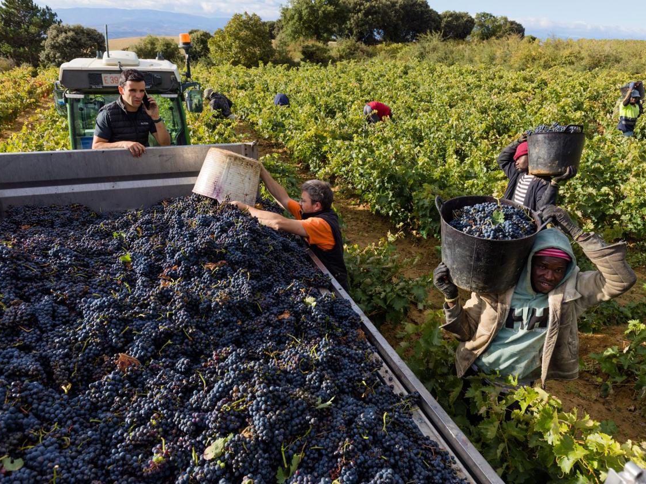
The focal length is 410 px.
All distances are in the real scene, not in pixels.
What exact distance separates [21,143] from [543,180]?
7989 mm

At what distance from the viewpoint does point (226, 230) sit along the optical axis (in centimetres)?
289

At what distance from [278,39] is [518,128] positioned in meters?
37.3

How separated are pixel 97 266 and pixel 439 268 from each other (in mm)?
2183

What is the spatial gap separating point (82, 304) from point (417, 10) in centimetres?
5390

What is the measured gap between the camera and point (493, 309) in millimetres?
2480

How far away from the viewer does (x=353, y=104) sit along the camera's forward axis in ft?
39.8

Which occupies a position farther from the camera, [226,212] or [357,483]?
[226,212]

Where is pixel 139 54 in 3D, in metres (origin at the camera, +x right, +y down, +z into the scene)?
(-16.95, -17.35, 38.43)

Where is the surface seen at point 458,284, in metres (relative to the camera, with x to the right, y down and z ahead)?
(0.77, 0.24, 2.30)

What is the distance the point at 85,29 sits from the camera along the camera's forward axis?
37.5 meters

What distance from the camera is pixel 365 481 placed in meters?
1.50

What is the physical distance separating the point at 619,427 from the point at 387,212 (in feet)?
14.7

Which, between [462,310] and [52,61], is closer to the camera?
[462,310]

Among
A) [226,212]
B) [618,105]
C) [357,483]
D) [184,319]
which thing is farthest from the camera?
[618,105]

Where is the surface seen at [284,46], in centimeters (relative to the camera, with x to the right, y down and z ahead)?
(-373, -1880, 3974)

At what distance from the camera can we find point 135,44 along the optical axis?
4504 cm

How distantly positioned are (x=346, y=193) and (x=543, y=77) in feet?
47.3

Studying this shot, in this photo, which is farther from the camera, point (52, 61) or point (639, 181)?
point (52, 61)

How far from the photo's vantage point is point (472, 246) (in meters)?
2.10

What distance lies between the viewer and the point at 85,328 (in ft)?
6.73

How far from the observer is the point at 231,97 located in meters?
16.6

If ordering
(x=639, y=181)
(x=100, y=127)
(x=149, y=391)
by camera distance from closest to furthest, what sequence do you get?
1. (x=149, y=391)
2. (x=100, y=127)
3. (x=639, y=181)
